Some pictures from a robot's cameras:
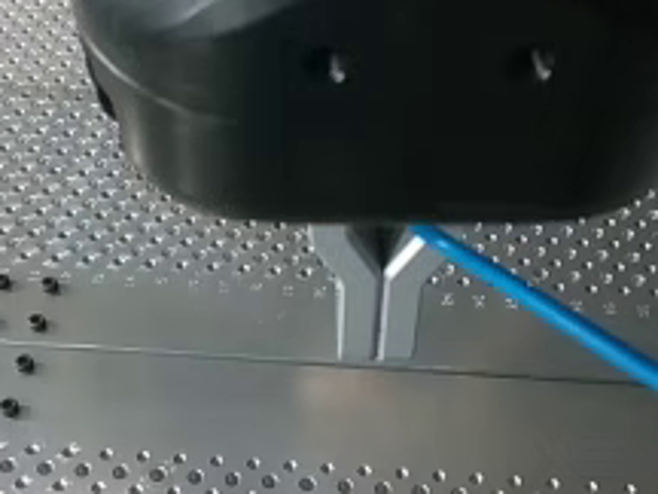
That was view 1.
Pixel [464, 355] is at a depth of 548 mm.
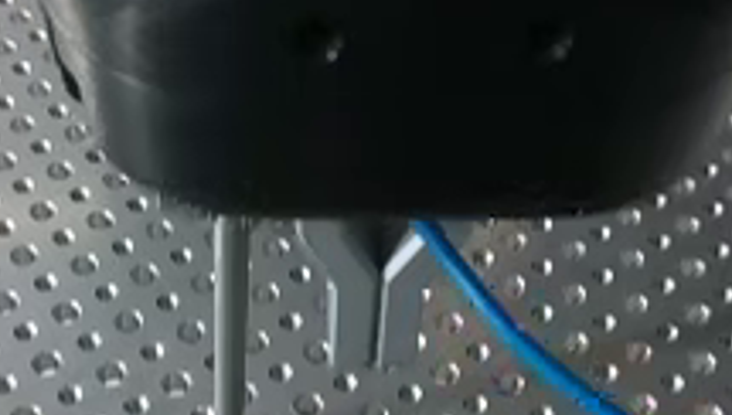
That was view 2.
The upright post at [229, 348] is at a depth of 249 mm.
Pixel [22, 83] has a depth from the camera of 387 mm.
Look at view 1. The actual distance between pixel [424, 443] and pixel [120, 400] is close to 172 mm.
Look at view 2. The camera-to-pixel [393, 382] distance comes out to 313 mm.
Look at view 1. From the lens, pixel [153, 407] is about 514 mm away.
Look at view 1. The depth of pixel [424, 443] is 505 mm.
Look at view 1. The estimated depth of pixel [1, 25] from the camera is 758 mm.
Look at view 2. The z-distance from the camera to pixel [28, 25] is 410 mm.
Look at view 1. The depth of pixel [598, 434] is 514 mm.
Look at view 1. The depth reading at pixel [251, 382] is 528 mm.
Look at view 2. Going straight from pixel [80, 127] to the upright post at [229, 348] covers 159 mm.
